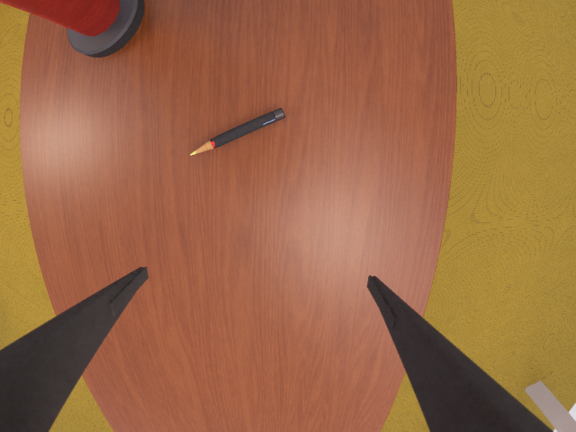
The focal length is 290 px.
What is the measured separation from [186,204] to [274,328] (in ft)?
0.559

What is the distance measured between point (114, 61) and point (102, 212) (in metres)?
0.162

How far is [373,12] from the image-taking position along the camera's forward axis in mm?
229

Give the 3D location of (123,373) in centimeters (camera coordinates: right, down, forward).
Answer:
(-24.5, 23.5, 33.9)

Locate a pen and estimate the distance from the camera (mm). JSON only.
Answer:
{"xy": [242, 130], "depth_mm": 249}

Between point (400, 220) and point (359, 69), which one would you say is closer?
point (359, 69)

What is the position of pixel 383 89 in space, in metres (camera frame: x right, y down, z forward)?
(0.093, -0.122, 0.252)

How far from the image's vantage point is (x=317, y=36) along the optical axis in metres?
0.236

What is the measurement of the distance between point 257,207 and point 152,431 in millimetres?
466

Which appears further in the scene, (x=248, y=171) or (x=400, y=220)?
(x=400, y=220)

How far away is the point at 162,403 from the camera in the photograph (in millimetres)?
358

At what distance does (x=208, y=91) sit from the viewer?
9.71 inches

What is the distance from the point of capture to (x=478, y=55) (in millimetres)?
951

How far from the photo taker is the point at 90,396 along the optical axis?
1.413 metres

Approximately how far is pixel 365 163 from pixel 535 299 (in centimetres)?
194.9

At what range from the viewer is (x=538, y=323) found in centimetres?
141.1

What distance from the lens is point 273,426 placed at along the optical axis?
1.236 feet

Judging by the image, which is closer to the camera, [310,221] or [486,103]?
[310,221]
